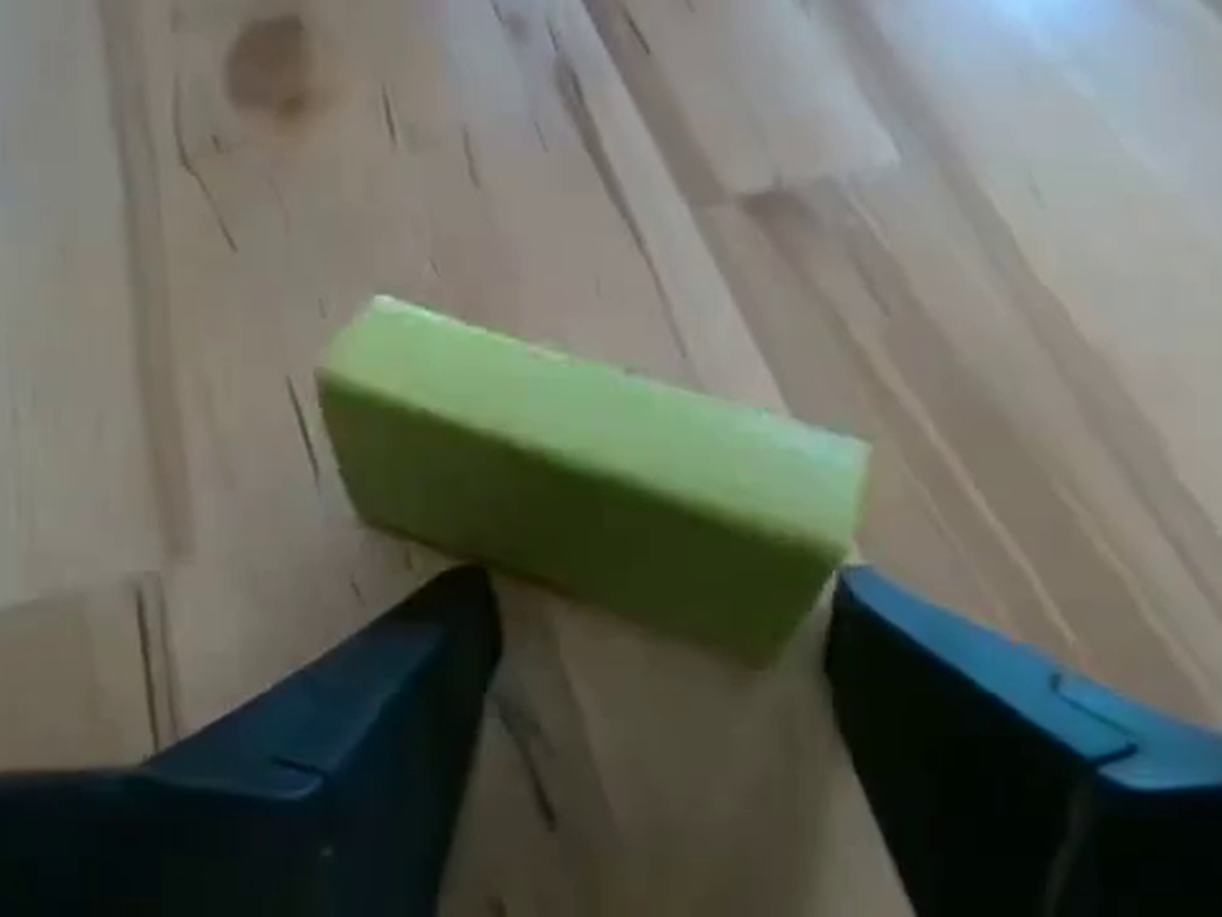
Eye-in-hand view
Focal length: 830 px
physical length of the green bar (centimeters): 5.1
